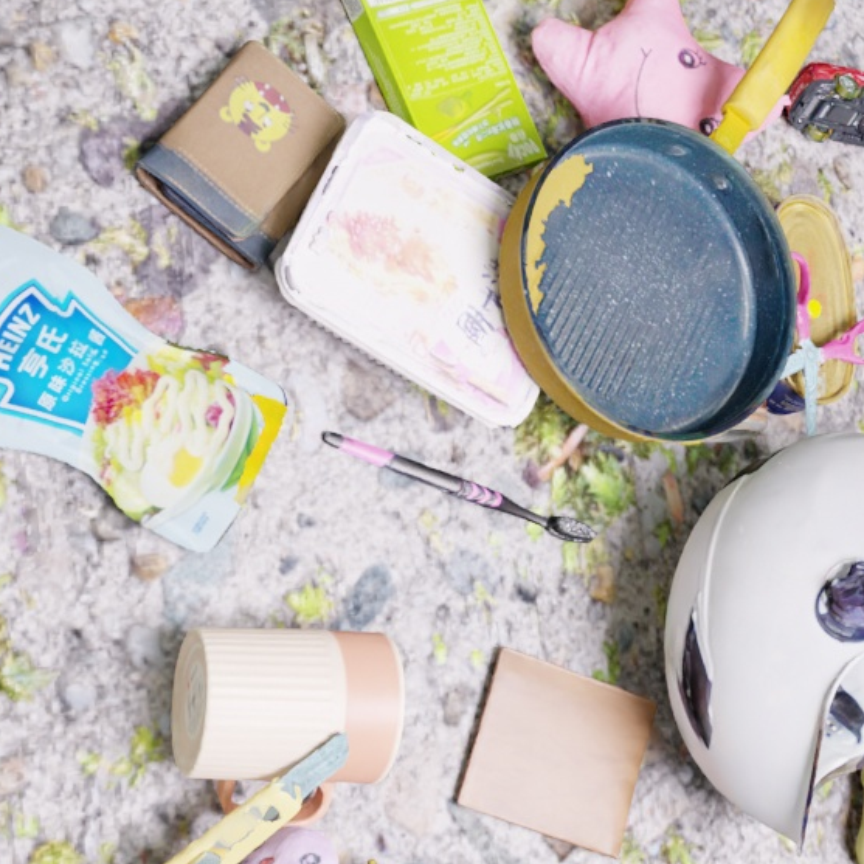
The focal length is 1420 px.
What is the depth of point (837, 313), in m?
0.96
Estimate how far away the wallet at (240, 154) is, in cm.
83.0
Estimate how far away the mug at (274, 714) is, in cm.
76.5
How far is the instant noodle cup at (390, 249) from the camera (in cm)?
85.1
